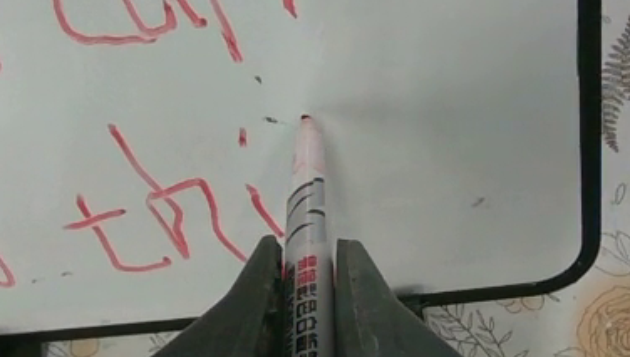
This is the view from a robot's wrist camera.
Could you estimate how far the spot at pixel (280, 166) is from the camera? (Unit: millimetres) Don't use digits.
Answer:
Two hundred nineteen millimetres.
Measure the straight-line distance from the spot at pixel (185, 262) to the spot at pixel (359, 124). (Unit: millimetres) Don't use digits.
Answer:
Eighty-one millimetres.
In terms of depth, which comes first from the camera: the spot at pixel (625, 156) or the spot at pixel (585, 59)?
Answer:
The spot at pixel (585, 59).
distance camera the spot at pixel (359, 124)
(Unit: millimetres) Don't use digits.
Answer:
Two hundred eight millimetres.
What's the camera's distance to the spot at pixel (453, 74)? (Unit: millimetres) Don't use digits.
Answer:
One hundred ninety-six millimetres.
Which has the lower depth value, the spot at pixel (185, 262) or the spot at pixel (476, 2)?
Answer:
The spot at pixel (476, 2).
